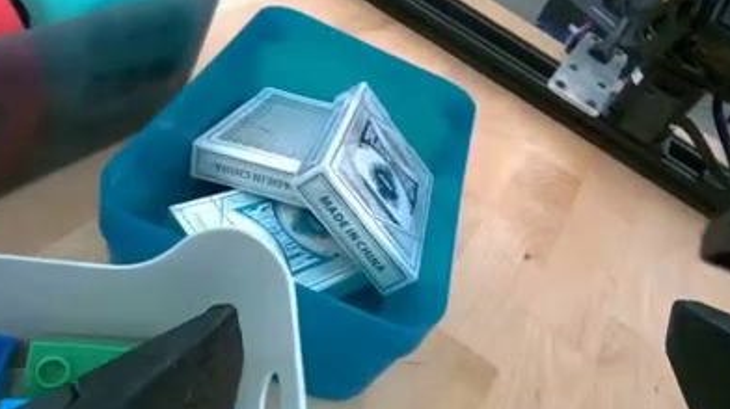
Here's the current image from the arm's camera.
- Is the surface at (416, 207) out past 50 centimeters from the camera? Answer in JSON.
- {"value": false}
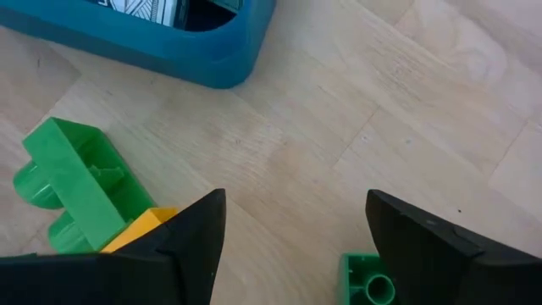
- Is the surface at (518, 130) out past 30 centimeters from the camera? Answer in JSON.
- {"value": false}
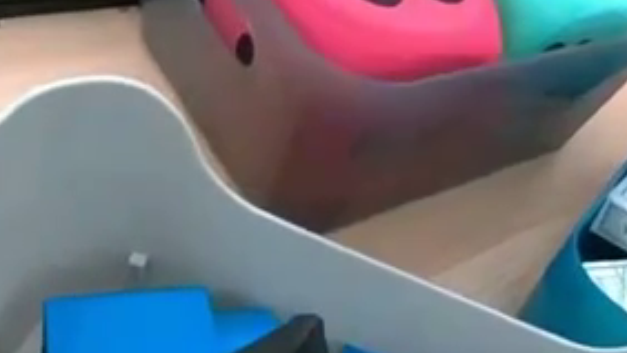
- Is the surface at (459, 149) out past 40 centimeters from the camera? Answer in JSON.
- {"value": false}
